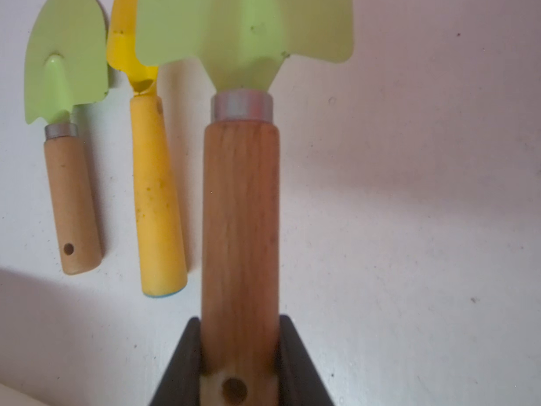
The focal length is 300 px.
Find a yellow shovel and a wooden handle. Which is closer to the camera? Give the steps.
Yellow shovel: at (162, 269), depth ≈ 15.7 cm
Wooden handle: at (239, 382), depth ≈ 7.4 cm
Comparison: 7.4 < 15.7
Answer: wooden handle
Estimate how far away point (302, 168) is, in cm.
15.8
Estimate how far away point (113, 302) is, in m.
0.193
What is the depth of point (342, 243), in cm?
15.0
